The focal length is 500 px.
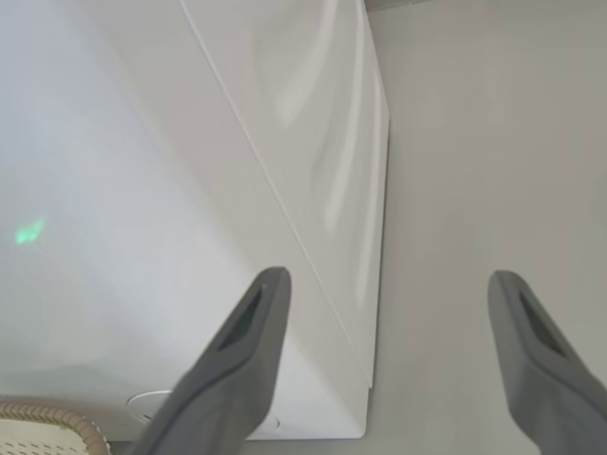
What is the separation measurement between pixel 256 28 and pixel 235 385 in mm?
206

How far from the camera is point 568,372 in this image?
0.075 meters

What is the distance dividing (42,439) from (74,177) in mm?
274

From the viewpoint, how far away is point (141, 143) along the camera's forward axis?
173 mm

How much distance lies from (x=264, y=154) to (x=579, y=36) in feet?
2.038

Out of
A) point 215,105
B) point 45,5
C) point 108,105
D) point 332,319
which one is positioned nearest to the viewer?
point 45,5

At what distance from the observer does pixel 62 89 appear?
160 mm

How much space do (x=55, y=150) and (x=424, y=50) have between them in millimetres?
667

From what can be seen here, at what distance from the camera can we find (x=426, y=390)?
0.409 meters

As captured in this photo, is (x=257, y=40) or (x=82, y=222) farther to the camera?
(x=257, y=40)

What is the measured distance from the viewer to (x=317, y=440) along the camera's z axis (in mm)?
415

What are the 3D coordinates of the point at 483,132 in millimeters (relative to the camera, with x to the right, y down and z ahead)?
(218, -114, 587)

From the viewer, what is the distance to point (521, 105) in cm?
59.5

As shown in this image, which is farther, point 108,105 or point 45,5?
point 108,105

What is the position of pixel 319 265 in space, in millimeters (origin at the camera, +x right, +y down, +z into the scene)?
(11, 24, 309)

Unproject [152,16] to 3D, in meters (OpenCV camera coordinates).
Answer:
(-0.048, -0.068, 0.168)

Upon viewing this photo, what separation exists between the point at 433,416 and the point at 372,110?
30.8 cm

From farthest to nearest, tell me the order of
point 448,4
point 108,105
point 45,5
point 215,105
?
1. point 448,4
2. point 215,105
3. point 108,105
4. point 45,5

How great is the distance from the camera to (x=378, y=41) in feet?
2.601

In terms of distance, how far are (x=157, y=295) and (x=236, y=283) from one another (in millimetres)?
42

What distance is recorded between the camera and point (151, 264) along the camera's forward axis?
229 millimetres

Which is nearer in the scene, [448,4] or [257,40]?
[257,40]

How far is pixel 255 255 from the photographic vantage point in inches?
9.03
